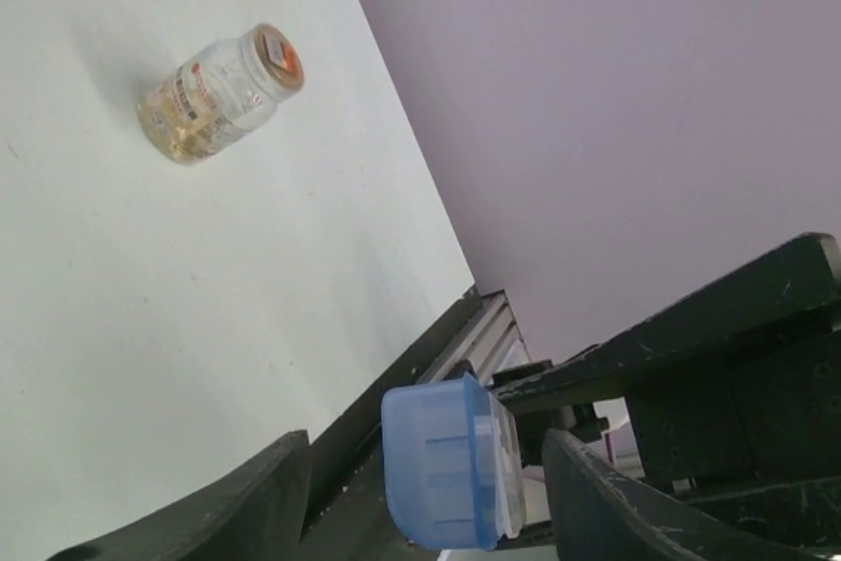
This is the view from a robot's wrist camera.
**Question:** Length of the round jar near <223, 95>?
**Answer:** Approx. 4.1 in

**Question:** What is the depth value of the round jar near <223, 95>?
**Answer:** Approx. 12.9 in

